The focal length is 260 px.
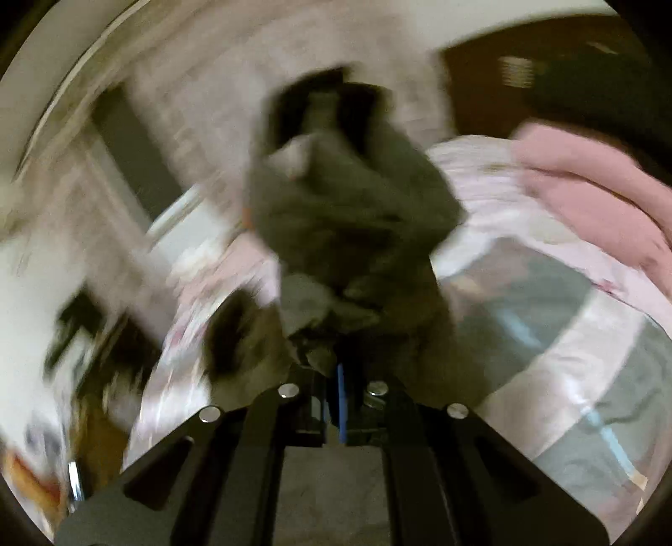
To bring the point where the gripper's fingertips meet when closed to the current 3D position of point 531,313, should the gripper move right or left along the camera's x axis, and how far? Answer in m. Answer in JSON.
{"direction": "right", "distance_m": 0.340}

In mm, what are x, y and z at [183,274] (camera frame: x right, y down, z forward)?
(-744, 3, 1143)

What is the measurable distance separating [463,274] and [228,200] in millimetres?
1242

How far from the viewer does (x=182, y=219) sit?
1.37 meters

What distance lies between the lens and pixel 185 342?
918 millimetres

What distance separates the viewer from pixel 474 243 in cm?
55.0

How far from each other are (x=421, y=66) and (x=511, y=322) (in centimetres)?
143.5

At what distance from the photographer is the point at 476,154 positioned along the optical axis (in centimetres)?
94.3

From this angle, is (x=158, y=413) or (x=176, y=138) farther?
(x=176, y=138)

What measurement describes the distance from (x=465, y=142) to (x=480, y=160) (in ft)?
1.21

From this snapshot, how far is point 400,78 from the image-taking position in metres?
1.08

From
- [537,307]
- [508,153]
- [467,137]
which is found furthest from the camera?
[467,137]

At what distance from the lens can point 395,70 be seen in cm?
105.6

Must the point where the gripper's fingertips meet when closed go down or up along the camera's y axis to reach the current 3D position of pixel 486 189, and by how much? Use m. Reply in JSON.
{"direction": "up", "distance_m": 0.307}

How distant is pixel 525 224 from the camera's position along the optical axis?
496 mm

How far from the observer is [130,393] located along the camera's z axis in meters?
1.23

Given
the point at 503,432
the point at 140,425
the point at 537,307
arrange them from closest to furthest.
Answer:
the point at 503,432, the point at 537,307, the point at 140,425

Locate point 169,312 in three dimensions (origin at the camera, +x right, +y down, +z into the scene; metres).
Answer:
(-1.129, 0.269, 1.527)

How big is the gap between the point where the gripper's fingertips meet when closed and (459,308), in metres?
0.40

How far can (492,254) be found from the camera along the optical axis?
1.623 ft

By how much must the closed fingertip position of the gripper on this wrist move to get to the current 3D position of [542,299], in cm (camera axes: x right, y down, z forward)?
(37.2, 0.9, 21.7)

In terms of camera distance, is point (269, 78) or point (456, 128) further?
point (456, 128)

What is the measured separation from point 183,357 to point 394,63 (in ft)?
5.67

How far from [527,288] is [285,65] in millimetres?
1381

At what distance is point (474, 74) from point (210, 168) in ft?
5.00

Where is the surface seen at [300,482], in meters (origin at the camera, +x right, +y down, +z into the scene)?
(-0.039, 0.253, 0.237)

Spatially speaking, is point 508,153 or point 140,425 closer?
point 140,425
